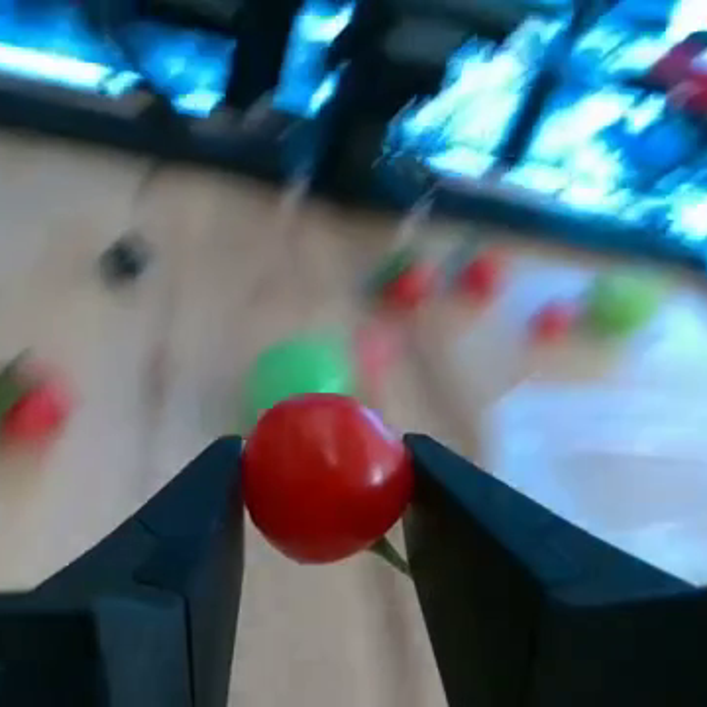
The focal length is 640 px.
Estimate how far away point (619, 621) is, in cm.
5.0
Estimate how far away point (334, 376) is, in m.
0.291
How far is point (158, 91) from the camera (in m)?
0.545
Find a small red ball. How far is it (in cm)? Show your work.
Location: (325, 478)
Edges: (323, 563), (331, 394)
Size in the image = √((331 − 323)² + (563 − 394)²) = 169 px
True size ≈ 2.5 cm
Depth = focal length × true size ÷ size in the image = 640 × 2.5 ÷ 169 = 9.5 cm
